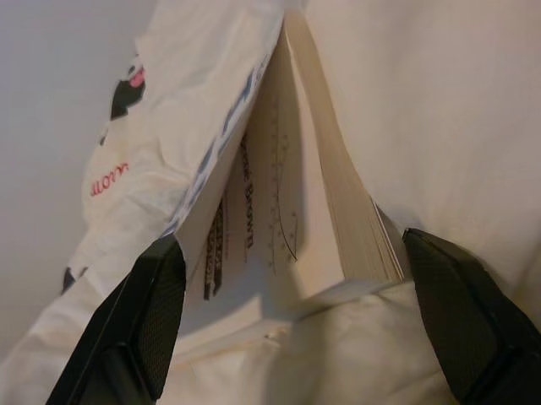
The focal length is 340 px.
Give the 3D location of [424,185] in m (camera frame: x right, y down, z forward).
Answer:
(0.048, -0.004, 0.105)

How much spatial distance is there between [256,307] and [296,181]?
0.047m

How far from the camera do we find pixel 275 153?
0.423 feet

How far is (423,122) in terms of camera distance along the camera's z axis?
0.108 metres

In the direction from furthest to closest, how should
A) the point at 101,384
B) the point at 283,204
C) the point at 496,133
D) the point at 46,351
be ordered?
the point at 46,351
the point at 283,204
the point at 496,133
the point at 101,384

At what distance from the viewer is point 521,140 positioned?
8.8 centimetres

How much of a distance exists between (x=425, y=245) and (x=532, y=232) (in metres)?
0.027

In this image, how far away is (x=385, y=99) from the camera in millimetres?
120

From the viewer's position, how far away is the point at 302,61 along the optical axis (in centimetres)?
13.1

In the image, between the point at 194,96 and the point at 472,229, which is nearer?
the point at 472,229

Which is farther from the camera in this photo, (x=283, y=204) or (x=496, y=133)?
(x=283, y=204)

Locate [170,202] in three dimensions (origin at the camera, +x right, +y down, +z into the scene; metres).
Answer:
(-0.078, 0.004, 0.268)

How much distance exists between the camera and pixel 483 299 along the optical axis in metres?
0.075

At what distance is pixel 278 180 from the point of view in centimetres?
12.5

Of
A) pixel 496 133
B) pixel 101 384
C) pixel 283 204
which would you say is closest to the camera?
pixel 101 384

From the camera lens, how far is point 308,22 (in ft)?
0.490

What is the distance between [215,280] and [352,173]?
0.220 feet

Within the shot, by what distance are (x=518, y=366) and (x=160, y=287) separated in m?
0.077

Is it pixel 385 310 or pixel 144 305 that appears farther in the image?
pixel 385 310

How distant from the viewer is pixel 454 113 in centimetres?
9.9

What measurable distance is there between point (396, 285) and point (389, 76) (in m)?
0.071

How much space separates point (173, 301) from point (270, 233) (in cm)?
4.2

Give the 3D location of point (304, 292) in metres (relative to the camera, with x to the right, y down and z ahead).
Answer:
(0.010, 0.028, 0.103)
